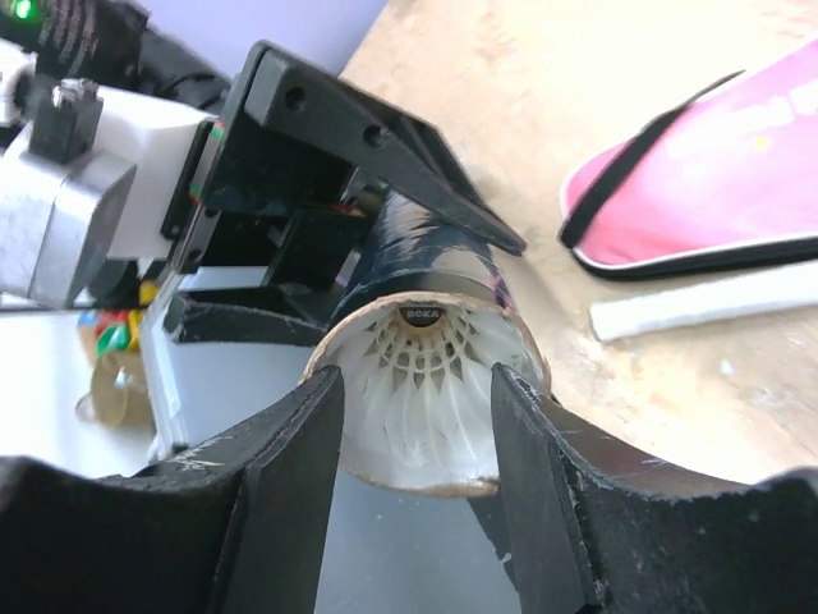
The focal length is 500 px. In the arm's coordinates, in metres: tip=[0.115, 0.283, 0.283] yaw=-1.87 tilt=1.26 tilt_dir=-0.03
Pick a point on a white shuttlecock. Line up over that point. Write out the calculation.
White shuttlecock: at (416, 354)
Going straight down, the gripper lands at: (461, 384)
Gap right in the picture ≈ -0.015 m
Gap up in the picture ≈ 0.011 m
Picture right, in the arm's axes = (cos(yaw), sin(yaw)) = (cos(-1.87), sin(-1.87)) = (-0.295, -0.956)
Picture up, in the arm's axes = (-sin(yaw), cos(yaw)) = (0.956, -0.295)
Move = gap right × picture right + gap up × picture up = -0.015 × (-0.295, -0.956) + 0.011 × (0.956, -0.295) = (0.015, 0.011) m
Goal = tip + move = (0.115, 0.283) + (0.015, 0.011) = (0.130, 0.294) m
Distance to move = √(0.015² + 0.011²) = 0.019 m
Lined up already (within 0.02 m)? 0.019 < 0.02, so yes
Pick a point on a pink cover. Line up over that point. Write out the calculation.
Pink cover: at (729, 179)
Going straight down, the gripper lands at: (461, 384)
Gap right in the picture ≈ 0.065 m
Gap up in the picture ≈ 0.151 m
Picture right, in the arm's axes = (cos(yaw), sin(yaw)) = (cos(-1.87), sin(-1.87)) = (-0.295, -0.956)
Picture up, in the arm's axes = (-sin(yaw), cos(yaw)) = (0.956, -0.295)
Move = gap right × picture right + gap up × picture up = 0.065 × (-0.295, -0.956) + 0.151 × (0.956, -0.295) = (0.125, -0.107) m
Goal = tip + move = (0.115, 0.283) + (0.125, -0.107) = (0.240, 0.176) m
Distance to move = √(0.125² + (-0.107)²) = 0.165 m
Lined up already (within 0.02 m)? 0.165 ≥ 0.02, so no
